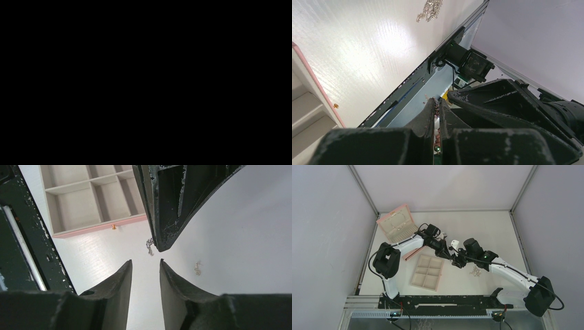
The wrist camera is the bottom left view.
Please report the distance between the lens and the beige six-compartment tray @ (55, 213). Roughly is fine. 28 centimeters
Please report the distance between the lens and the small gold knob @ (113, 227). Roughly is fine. 27 centimeters
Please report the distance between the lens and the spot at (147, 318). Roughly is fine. 28 centimeters
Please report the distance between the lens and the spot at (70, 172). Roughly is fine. 29 centimeters
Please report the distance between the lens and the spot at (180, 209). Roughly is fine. 13 centimeters
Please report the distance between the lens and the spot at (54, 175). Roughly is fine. 29 centimeters
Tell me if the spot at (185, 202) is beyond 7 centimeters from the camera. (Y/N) Y
